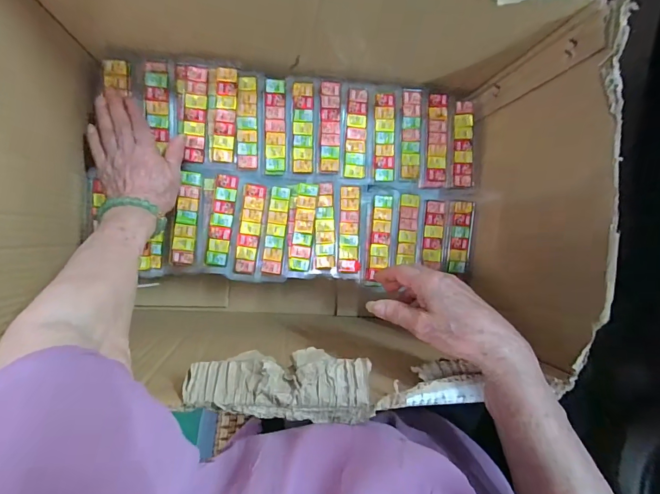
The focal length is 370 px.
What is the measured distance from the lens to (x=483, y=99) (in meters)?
0.51

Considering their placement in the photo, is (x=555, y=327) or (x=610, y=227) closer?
(x=610, y=227)

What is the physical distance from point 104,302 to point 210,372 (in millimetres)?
96

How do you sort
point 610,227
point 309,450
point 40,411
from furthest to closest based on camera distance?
point 610,227, point 309,450, point 40,411

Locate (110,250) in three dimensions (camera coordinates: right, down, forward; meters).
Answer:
(-0.194, 0.003, 0.328)

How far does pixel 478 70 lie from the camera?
1.599ft

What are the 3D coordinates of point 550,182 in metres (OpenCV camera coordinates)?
(0.237, -0.069, 0.402)

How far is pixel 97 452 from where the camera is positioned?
163 millimetres

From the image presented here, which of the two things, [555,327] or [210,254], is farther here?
[210,254]

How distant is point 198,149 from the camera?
1.591 feet

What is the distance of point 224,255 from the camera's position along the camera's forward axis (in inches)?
19.38

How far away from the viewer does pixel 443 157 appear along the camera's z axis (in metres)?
0.53

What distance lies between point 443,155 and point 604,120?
21.0 centimetres

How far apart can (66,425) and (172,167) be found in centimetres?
33.8

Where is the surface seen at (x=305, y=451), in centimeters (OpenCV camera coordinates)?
(-1.7, 13.8, 25.1)

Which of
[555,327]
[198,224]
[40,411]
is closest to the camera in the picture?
[40,411]

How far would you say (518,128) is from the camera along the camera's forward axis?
45.5 centimetres

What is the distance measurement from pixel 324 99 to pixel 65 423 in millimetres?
458

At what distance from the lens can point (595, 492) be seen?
0.27 metres

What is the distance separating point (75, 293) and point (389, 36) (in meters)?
0.51

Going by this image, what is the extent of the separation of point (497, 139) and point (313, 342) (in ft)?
1.19

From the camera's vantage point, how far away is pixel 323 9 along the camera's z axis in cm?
53.3

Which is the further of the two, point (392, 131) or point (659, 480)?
point (392, 131)
